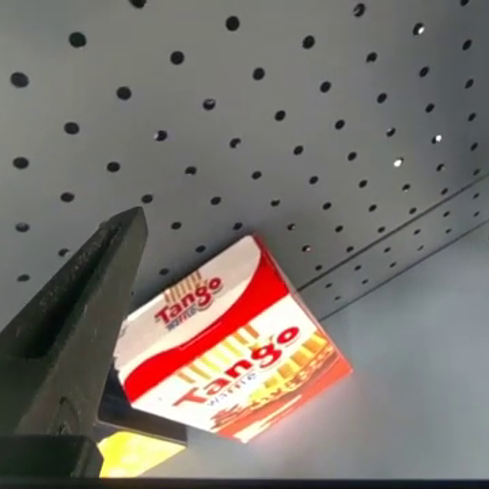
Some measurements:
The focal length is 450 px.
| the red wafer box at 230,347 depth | 22.9 centimetres |
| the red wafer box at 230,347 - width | 10.0 centimetres |
